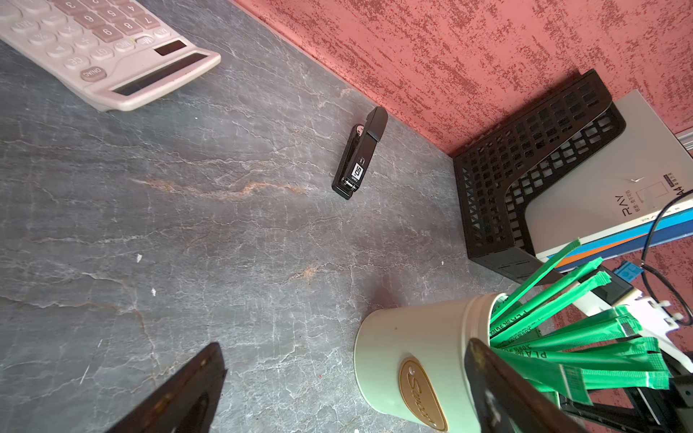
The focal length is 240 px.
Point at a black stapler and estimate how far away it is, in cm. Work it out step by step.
Position in the image: (366, 134)
Endpoints: (339, 195), (378, 106)
Size in pixels = sqrt((378 - 339)**2 + (195 - 106)**2) = 97 px
Real size ~ 14.9 cm
Depth = focal length * real size / size in pixels = 240 * 14.9 / 97 = 36.9 cm
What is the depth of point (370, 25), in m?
0.41
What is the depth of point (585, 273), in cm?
20.0
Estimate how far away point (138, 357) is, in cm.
18.0
